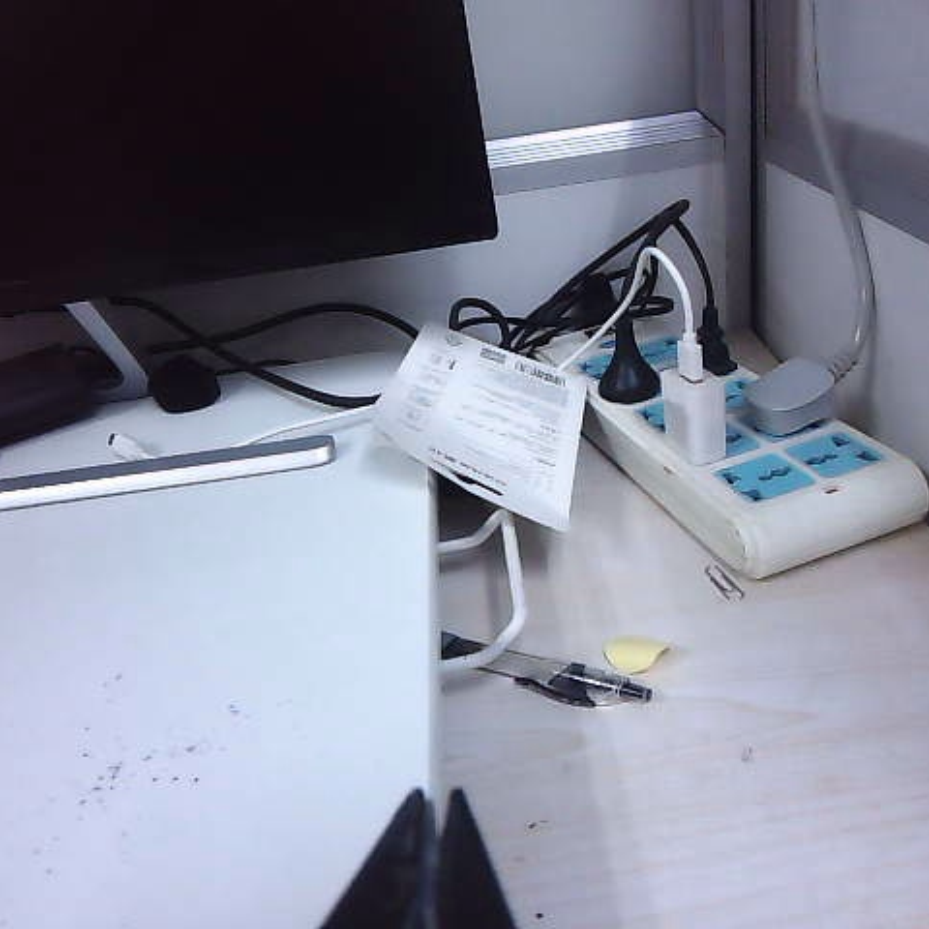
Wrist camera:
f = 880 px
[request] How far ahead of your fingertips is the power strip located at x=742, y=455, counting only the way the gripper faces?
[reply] Approximately 311 mm
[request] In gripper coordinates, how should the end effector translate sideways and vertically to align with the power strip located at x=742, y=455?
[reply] Right 112 mm / down 142 mm
